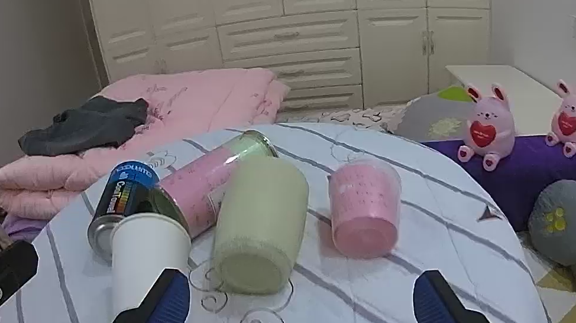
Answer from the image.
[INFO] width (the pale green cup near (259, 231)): 3 inches
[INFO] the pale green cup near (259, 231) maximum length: 5 inches
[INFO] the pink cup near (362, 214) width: 2 inches
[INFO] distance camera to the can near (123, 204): 13 inches
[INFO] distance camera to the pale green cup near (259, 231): 10 inches
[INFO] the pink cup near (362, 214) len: 4 inches
